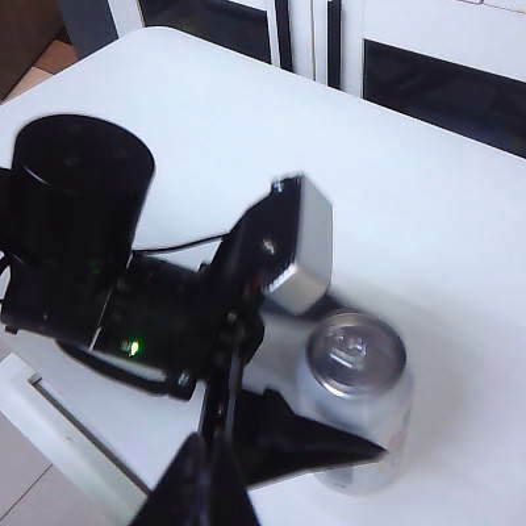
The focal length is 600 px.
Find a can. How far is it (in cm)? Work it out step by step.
Pixel: (353, 375)
Opposite edges: (301, 401), (410, 401)
Span in pixels = 410 - 301 = 109 px
Physical span: about 5.7 cm
Depth = focal length * physical span / span in pixels = 600 * 5.7 / 109 = 31.4 cm
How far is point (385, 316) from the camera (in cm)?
47.6
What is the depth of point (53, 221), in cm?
26.7
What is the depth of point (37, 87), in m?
0.767
